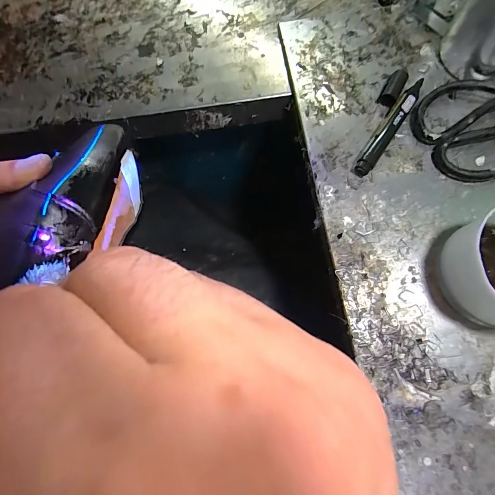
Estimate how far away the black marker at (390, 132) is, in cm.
32.6
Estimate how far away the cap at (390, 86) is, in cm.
33.6
